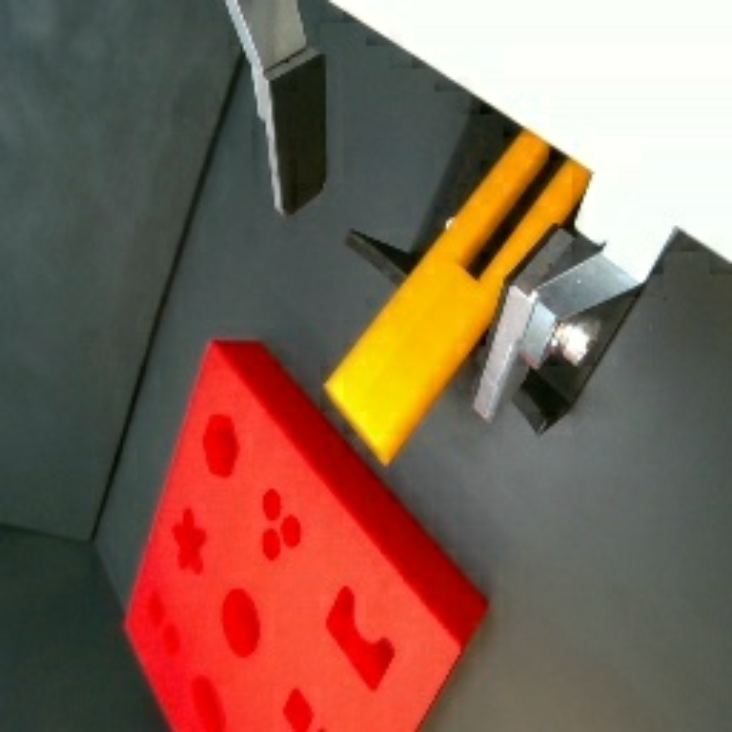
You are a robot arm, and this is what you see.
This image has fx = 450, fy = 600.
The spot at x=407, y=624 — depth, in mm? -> Approximately 246 mm
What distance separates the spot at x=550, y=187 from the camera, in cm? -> Approximately 22.0 cm
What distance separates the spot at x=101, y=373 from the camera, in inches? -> Approximately 17.8 in
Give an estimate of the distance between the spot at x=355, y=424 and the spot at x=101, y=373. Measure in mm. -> Approximately 359 mm
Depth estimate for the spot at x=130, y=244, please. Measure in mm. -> Approximately 411 mm
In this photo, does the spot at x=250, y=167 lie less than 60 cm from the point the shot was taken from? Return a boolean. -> True
